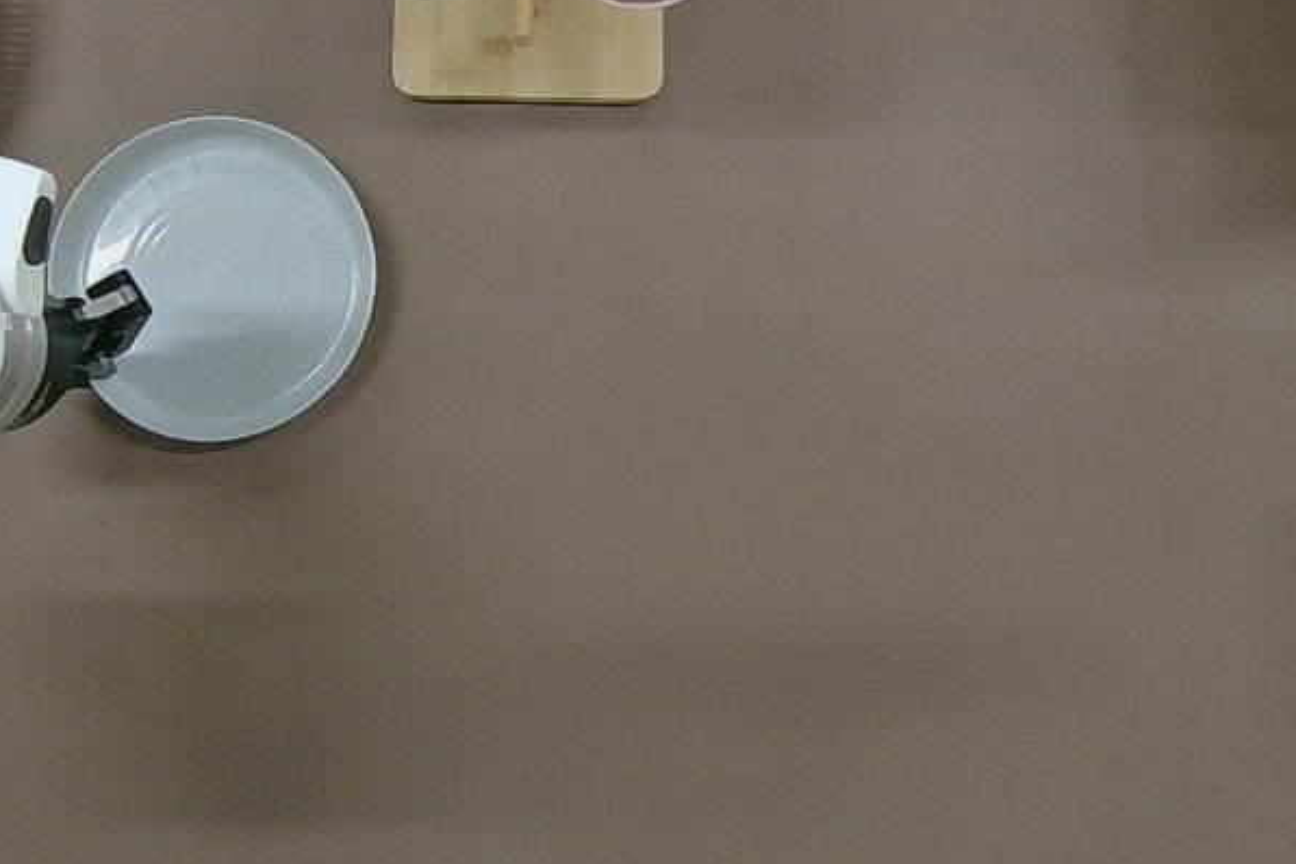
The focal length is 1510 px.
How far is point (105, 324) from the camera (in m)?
0.807
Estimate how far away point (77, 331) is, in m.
0.732
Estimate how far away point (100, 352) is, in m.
0.815
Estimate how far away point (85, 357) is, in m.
0.782
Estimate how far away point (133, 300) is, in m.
0.770
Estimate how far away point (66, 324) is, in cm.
72.1
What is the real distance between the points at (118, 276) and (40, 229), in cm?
10.3
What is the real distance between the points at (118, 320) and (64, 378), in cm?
6.5
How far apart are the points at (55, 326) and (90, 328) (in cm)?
4.1
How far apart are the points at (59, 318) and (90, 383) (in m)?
0.136
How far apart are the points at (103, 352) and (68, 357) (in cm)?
9.6
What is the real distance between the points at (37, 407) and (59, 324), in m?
0.040
